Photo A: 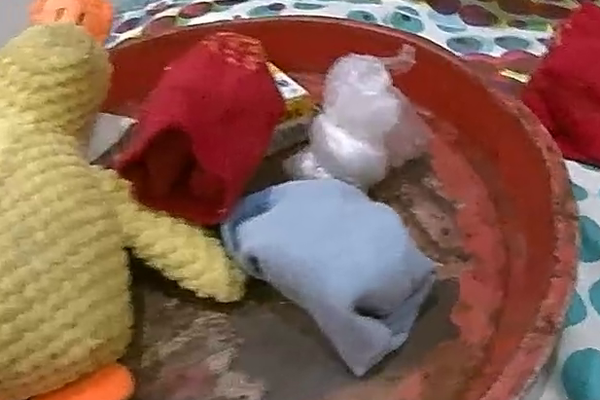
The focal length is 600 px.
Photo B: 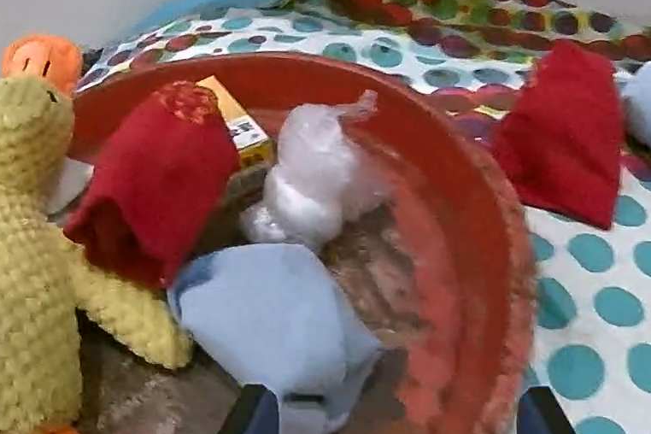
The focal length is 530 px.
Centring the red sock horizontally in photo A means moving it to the left.
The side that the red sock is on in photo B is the left.
